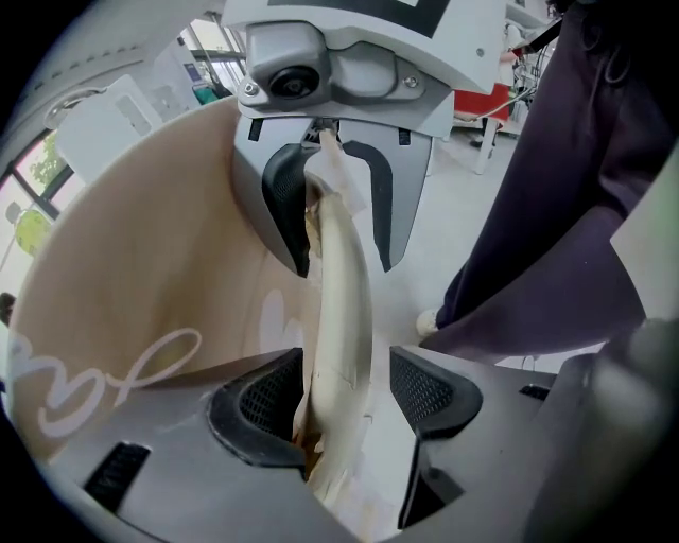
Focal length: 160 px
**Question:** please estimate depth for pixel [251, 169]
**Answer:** Looks like 9.4 cm.

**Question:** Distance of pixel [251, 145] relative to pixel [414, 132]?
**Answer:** Roughly 10.8 cm in a straight line.

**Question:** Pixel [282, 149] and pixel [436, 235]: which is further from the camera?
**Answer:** That would be pixel [436, 235].

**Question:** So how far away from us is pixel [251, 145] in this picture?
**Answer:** Maybe 8.3 cm.

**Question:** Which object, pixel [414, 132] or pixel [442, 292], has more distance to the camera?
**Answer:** Pixel [442, 292], I'd say.

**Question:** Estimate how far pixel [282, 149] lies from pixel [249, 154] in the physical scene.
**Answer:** Around 2.4 cm, point to point.

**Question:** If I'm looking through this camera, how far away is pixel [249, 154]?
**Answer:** Roughly 8.7 cm.

